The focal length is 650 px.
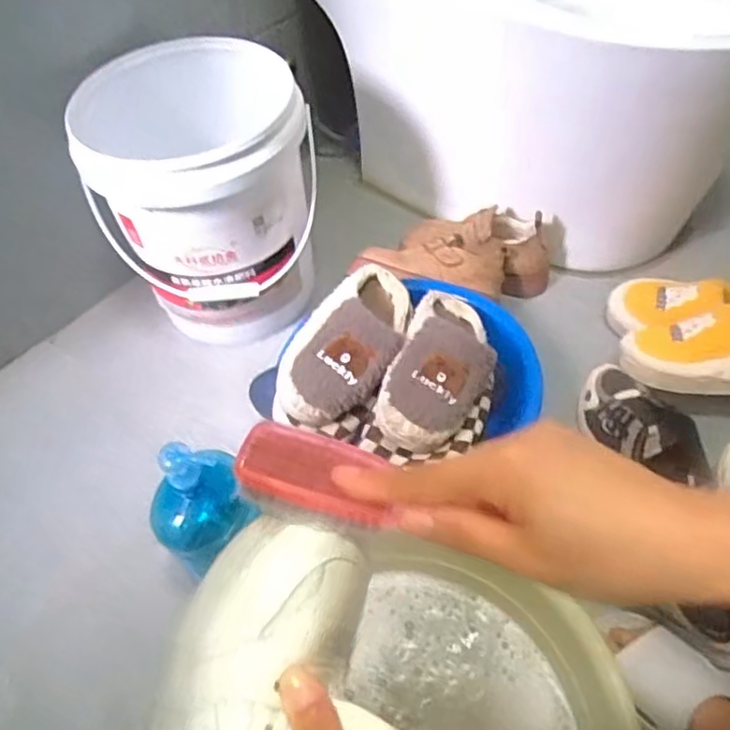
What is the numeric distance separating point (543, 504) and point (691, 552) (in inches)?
2.25

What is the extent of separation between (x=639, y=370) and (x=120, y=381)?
0.735 m

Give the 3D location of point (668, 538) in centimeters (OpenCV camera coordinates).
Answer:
(11.9, 6.8, 25.5)

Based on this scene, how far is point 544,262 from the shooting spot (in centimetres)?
97.6

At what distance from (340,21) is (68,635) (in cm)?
92.5

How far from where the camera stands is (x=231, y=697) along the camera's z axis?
0.271 m

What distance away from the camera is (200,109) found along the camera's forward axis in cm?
89.5

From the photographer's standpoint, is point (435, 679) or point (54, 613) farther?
point (54, 613)

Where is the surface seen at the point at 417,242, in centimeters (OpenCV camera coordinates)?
(8.2, -18.9, 101.1)

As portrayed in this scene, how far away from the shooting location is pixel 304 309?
40.83 inches

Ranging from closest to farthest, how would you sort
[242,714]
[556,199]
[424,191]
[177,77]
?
[242,714] < [177,77] < [556,199] < [424,191]

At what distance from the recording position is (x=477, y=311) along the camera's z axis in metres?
0.873

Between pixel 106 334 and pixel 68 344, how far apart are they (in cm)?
6.0

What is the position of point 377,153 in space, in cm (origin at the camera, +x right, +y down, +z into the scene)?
(2.2, -36.5, 113.2)

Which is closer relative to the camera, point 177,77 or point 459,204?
point 177,77

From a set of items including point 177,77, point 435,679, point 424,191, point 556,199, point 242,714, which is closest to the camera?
point 242,714

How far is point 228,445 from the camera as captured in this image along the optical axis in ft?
3.061

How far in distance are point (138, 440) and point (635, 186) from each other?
2.694 ft

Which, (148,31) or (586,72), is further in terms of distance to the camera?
(148,31)

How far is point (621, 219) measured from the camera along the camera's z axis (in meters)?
1.027

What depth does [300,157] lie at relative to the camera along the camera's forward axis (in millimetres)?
912

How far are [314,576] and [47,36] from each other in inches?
43.09

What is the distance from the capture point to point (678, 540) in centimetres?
25.5
